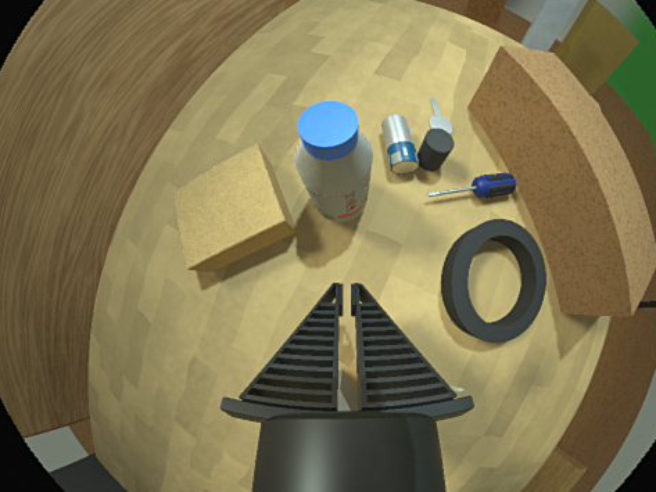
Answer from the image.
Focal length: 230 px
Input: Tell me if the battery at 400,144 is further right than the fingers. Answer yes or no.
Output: Yes.
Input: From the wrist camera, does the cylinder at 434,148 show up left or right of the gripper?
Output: Right.
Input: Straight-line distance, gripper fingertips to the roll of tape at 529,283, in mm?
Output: 175 millimeters.
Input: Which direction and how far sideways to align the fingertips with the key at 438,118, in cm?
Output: 10.0 centimeters to the right.
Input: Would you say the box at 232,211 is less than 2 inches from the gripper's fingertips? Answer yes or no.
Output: No.
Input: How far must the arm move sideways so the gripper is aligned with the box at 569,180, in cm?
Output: 18.7 centimeters to the right.
